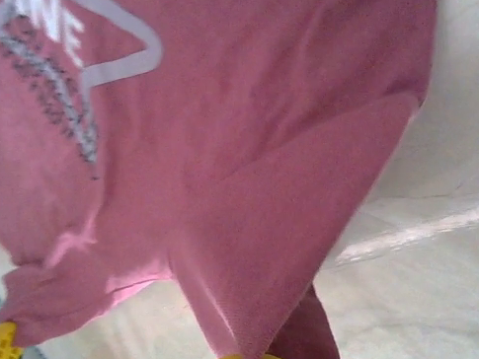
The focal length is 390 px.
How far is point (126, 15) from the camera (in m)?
0.23
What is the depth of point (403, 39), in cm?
15.3
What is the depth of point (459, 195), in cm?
17.0
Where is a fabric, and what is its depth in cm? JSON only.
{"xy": [136, 138], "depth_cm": 27.0}
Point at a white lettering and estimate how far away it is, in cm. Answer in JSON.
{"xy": [73, 25], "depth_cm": 25.5}
